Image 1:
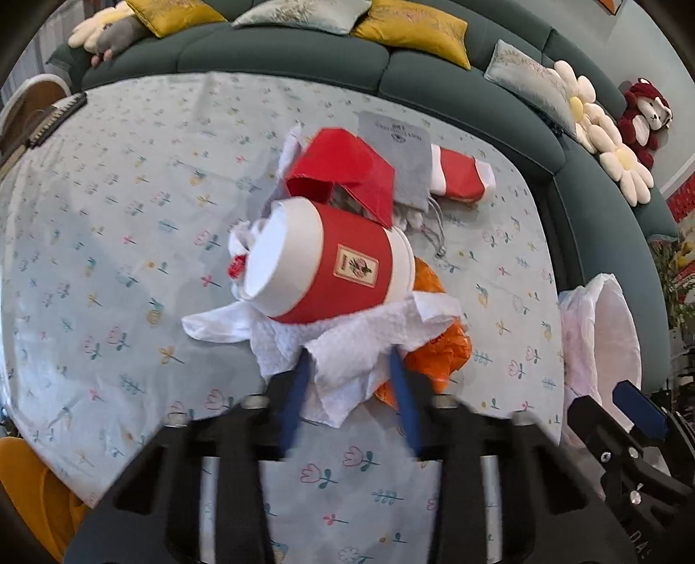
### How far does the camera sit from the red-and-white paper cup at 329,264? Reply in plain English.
I'd say 11.6 cm.

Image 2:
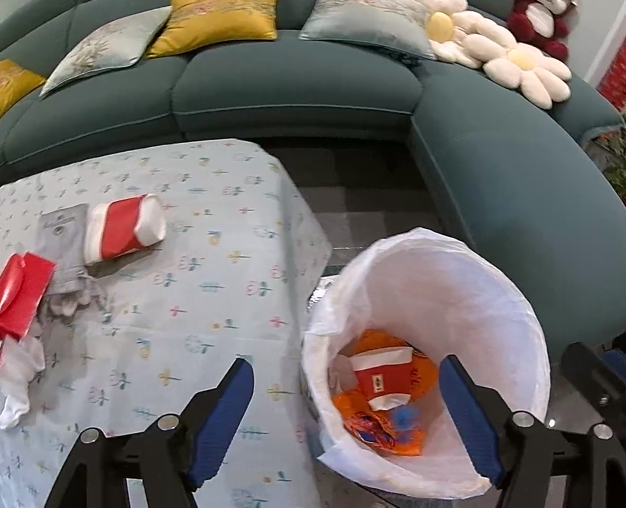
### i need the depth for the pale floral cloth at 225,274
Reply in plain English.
28.5 cm or so.

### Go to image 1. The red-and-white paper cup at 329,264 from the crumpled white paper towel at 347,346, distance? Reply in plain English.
Roughly 3.6 cm.

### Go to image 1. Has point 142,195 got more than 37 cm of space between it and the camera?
No

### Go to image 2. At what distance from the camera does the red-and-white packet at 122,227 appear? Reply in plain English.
About 26.8 cm.

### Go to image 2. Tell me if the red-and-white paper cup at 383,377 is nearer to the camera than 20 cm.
No

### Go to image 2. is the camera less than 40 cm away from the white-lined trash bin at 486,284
Yes

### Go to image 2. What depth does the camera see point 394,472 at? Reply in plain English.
I'd say 17.1 cm.

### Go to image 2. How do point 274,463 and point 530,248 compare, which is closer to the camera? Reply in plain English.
Point 274,463, by the look of it.

